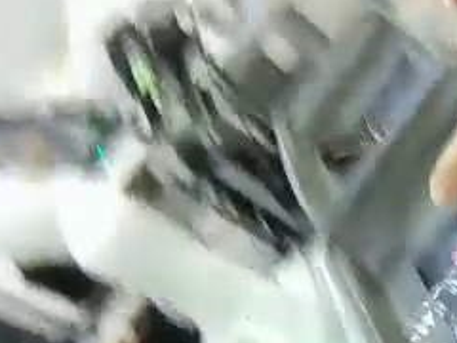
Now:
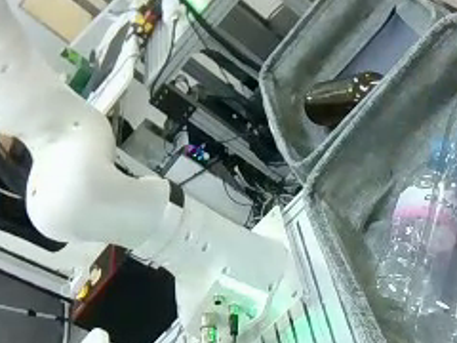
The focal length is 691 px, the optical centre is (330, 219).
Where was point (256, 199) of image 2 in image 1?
[281, 249]
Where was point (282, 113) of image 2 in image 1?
[300, 164]
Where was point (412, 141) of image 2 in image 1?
[424, 188]
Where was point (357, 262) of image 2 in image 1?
[373, 304]
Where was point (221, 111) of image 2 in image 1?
[246, 163]
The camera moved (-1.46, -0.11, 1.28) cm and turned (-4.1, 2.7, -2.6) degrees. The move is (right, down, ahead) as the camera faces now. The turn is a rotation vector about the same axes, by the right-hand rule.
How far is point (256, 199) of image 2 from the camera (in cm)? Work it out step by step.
Match in image 1: (281, 249)
Lens distortion: small
With the camera's turn undone = (281, 249) rotated by (4.1, -2.7, 2.6) degrees = (248, 197)
Shift in x = 248 - 256 = -8 px, too small to triangulate
Depth by eye ≈ 267.0 cm
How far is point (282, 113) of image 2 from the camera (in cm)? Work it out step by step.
Match in image 1: (300, 164)
Lens distortion: small
With the camera's turn undone = (300, 164) rotated by (4.1, -2.7, 2.6) degrees = (271, 112)
Shift in x = 271 - 282 = -11 px
Pixels from centre = 271 - 330 = -59 px
Depth = (focal length · move right - pixels from centre · move ahead) / shift = (691 · (-1.46) - (-59) · 1.28) / (-11) = (-1008.86 - (-75.52)) / (-11) = -933.34 / (-11) = 84.8 cm
